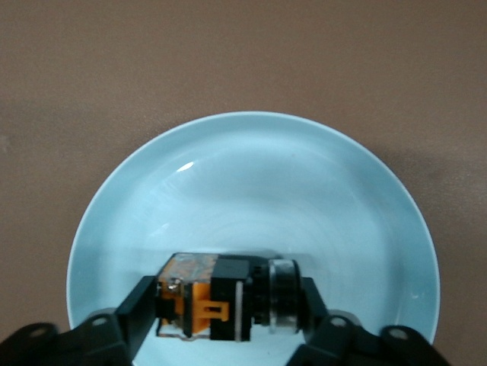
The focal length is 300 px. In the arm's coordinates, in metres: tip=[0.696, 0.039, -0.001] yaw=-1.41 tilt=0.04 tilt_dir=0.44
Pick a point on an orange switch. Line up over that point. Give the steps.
Orange switch: at (224, 298)
Going straight down, the gripper lands at: (227, 298)
Gap right in the picture ≈ 0.002 m
Gap up in the picture ≈ 0.016 m
Picture right, in the arm's axes = (cos(yaw), sin(yaw)) = (cos(-1.41), sin(-1.41)) = (0.160, -0.987)
Picture up, in the arm's axes = (-sin(yaw), cos(yaw)) = (0.987, 0.160)
Move = gap right × picture right + gap up × picture up = 0.002 × (0.160, -0.987) + 0.016 × (0.987, 0.160) = (0.016, 0.001) m
New position = tip + move = (0.696, 0.039) + (0.016, 0.001) = (0.712, 0.040) m
Distance to move = √(0.016² + 0.001²) = 0.016 m
Lined up before the move (within 0.02 m)? 0.016 < 0.02, so yes
